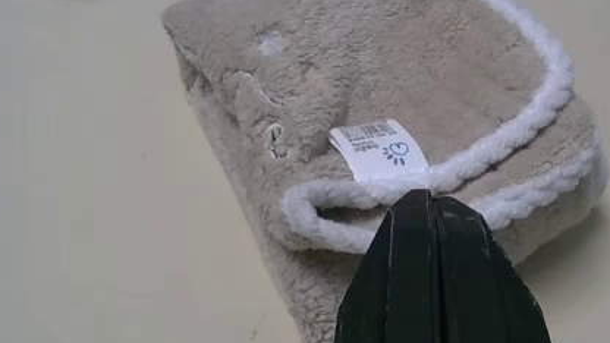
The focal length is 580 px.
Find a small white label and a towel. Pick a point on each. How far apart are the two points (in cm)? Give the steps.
Small white label: pixel (380, 150), depth ≈ 18.8 cm
Towel: pixel (386, 28), depth ≈ 22.9 cm
Offset in the image plane ≈ 4.9 cm
Depth offset = 22.9 - 18.8 = 4.1 cm
Straight-line distance = √(offset in the image plane² + depth offset²) = √(4.9² + 4.1²) = 6.4 cm
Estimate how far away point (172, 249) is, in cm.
20.6
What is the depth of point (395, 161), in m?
0.18
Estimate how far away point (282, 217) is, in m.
0.16
